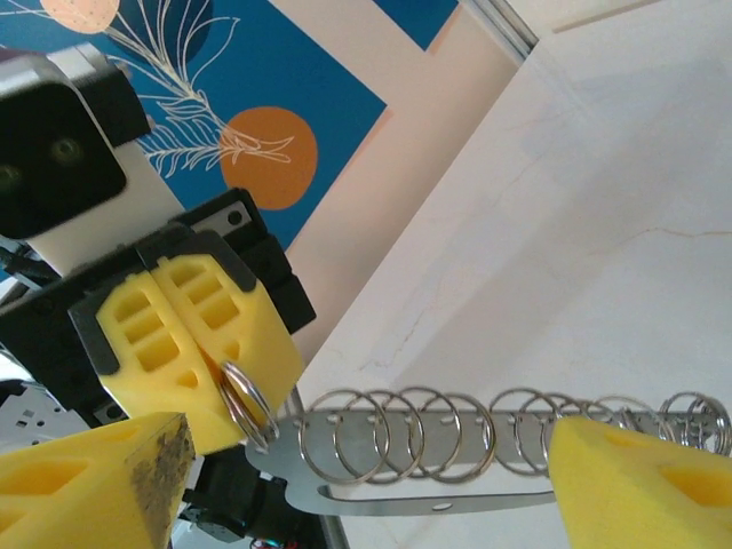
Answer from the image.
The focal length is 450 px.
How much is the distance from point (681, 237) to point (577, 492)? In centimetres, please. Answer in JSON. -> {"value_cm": 34.7}
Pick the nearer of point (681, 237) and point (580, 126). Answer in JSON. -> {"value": "point (681, 237)"}
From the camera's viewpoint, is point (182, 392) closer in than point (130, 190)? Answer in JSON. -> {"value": true}
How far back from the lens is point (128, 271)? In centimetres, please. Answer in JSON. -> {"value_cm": 15.9}
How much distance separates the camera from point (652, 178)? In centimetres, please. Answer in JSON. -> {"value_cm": 40.2}
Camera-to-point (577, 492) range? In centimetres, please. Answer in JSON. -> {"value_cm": 8.3}
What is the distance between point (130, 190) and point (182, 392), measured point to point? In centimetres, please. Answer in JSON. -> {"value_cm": 8.7}
